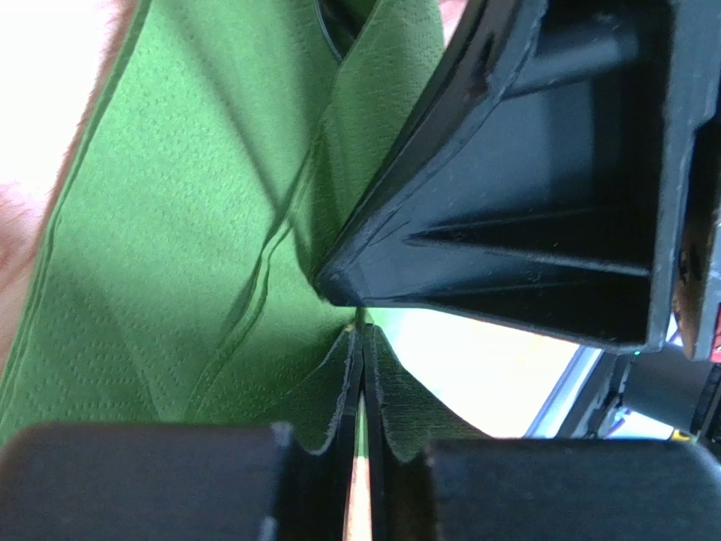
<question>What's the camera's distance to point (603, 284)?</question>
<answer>~10.4 cm</answer>
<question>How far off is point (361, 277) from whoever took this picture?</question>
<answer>~12.1 cm</answer>
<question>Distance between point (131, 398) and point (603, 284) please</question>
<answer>~10.4 cm</answer>
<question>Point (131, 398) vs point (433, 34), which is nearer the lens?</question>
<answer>point (131, 398)</answer>
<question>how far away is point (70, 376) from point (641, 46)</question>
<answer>~11.0 cm</answer>
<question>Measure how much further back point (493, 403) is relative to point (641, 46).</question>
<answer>~18.8 cm</answer>
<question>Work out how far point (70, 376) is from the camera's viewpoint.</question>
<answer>~9.4 cm</answer>
